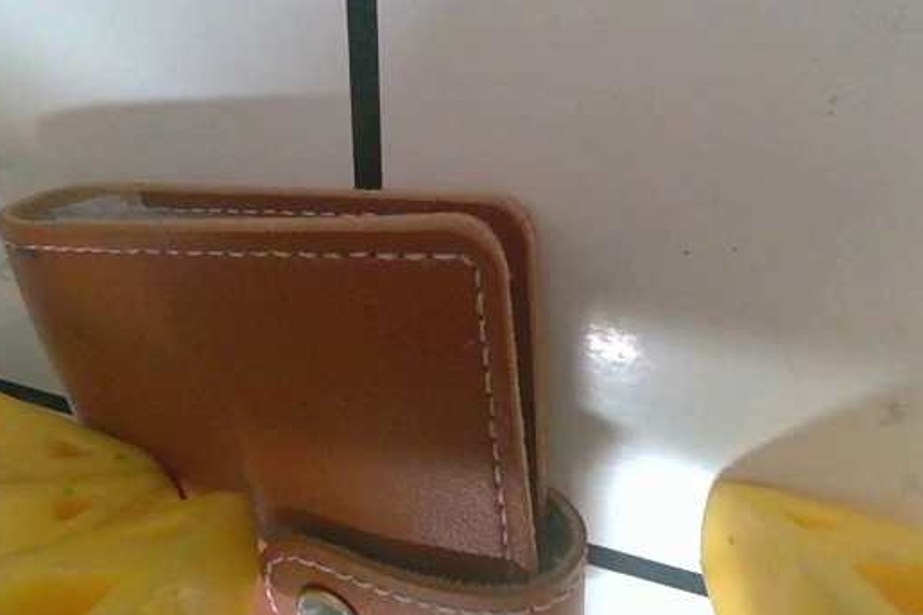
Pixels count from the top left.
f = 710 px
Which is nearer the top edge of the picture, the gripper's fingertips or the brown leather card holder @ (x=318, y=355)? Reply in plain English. The brown leather card holder @ (x=318, y=355) is nearer the top of the picture than the gripper's fingertips.
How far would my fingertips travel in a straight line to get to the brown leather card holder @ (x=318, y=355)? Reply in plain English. Right now, the brown leather card holder @ (x=318, y=355) is 3.3 centimeters from the gripper tips.
